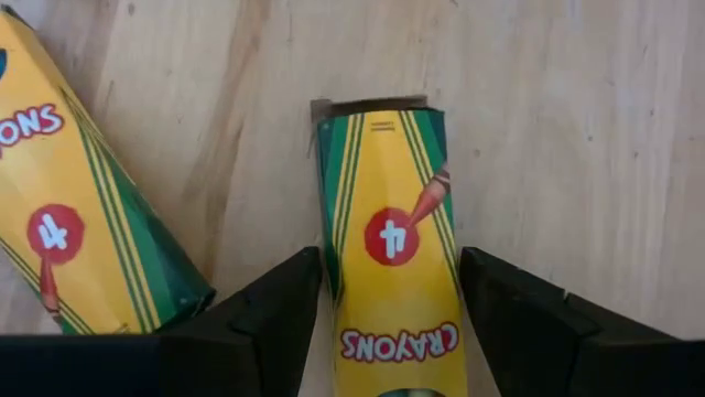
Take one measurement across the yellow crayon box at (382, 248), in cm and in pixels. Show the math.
Actual size: about 3.5 cm
Endpoints: (325, 253), (454, 243)
Apparent size = sqrt((454 - 325)^2 + (253 - 243)^2) = 129 px
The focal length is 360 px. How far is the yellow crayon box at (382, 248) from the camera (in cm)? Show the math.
Distance from the camera = focal length * actual size / apparent size = 360 * 3.5 / 129 = 9.8 cm
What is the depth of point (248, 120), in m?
0.112
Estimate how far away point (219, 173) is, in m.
0.111
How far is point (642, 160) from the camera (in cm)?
11.7
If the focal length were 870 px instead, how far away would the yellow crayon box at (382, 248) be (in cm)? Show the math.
Distance from the camera = focal length * actual size / apparent size = 870 * 3.5 / 129 = 23.6 cm
